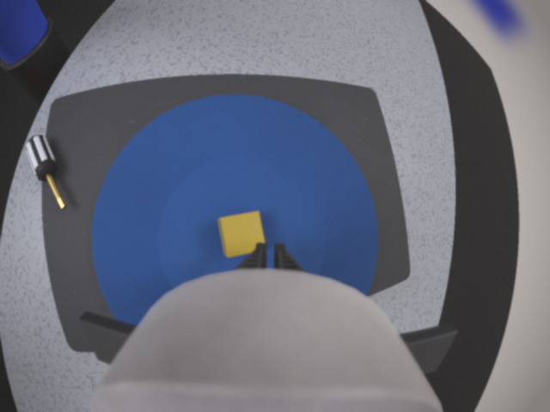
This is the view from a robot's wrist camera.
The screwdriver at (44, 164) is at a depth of 13.6 cm.
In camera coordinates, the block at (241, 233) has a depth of 17.3 cm.
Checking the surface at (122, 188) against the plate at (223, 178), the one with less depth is the surface at (122, 188).
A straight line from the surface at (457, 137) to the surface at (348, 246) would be 254.5 cm long.
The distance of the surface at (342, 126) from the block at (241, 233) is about 17.2 cm.
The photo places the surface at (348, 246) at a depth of 22.7 cm.
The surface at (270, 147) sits 21.7 cm from the camera.
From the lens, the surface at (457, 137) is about 187.1 cm away.
